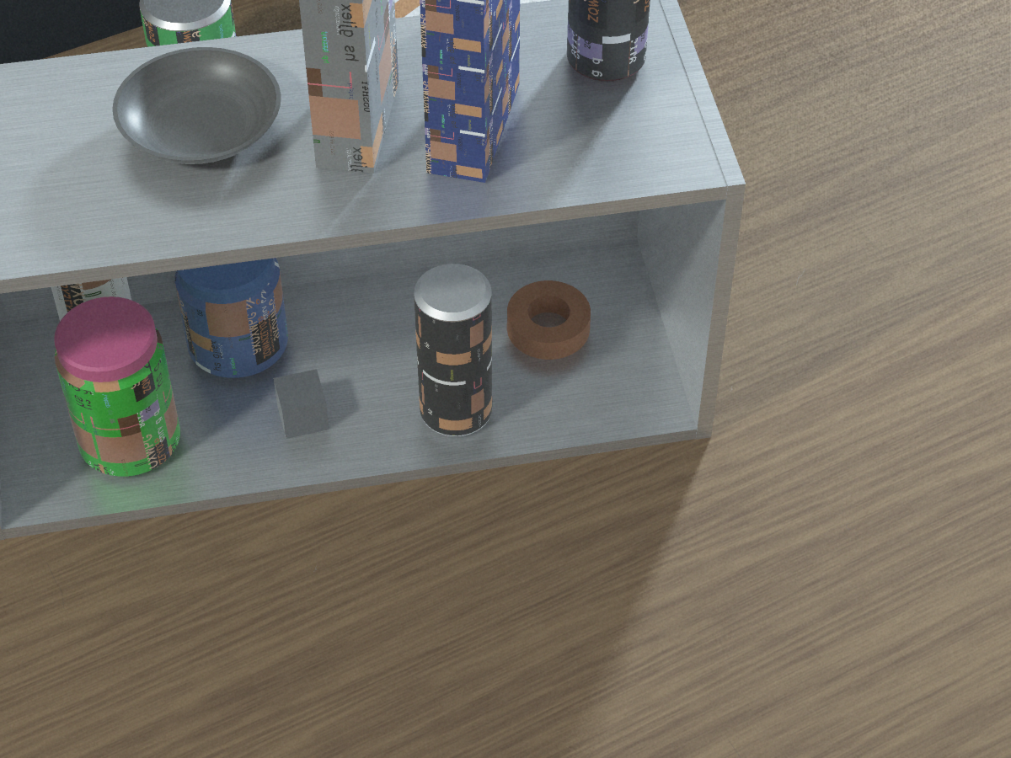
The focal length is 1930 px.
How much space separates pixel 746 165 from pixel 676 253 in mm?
239

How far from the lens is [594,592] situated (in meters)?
1.330

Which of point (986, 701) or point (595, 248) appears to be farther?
point (595, 248)

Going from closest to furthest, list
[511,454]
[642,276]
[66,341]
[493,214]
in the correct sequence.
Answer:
[493,214]
[66,341]
[511,454]
[642,276]

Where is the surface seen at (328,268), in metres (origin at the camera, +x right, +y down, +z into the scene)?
(-0.136, -0.086, 1.491)

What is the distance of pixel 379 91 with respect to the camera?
3.966ft

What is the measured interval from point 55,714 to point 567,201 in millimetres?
475

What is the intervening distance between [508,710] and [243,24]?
2.403ft

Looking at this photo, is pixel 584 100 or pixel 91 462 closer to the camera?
pixel 584 100

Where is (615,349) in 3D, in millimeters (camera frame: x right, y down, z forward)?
(83, -22, 1456)

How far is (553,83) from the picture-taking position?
1278 mm

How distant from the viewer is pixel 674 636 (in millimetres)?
1307

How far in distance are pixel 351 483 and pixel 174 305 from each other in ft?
0.723

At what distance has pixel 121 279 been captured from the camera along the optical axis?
136.6cm

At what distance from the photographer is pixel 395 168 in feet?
4.025

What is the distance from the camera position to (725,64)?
1.681 m

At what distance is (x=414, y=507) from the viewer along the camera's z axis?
4.513ft

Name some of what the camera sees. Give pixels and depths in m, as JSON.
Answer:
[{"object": "jar", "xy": [233, 317], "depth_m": 1.378}, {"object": "block", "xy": [301, 403], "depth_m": 1.380}]
